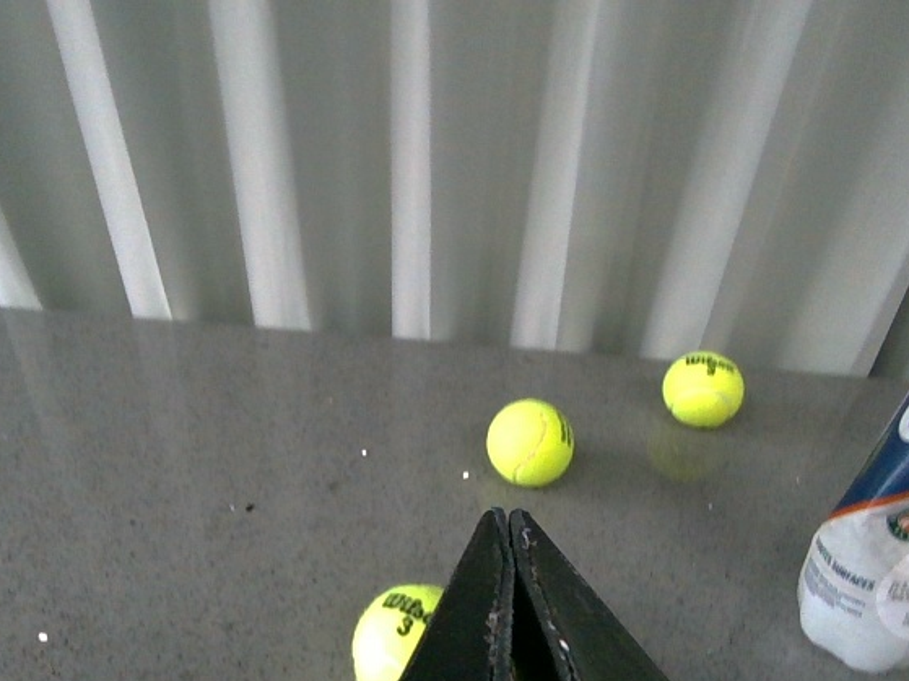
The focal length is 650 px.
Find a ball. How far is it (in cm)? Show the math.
Location: (529, 434)
Endpoints: (499, 412), (561, 474)
Size in the image = √((561 - 499)² + (474 - 412)²) = 88 px
Physical size ≈ 6.7 cm
Depth = focal length · physical size / size in the image = 650 · 6.7 / 88 = 49.5 cm
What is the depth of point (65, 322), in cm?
70.5
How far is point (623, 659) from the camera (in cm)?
6.8
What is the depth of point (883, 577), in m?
0.351
